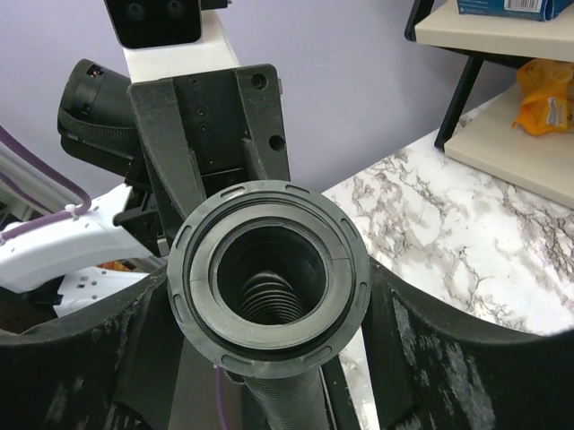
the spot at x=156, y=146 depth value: 16.1 cm
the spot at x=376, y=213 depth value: 59.9 cm
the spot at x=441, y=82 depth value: 61.9 cm
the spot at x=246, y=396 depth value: 51.1 cm
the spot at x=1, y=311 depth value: 37.7 cm
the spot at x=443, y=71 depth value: 60.5 cm
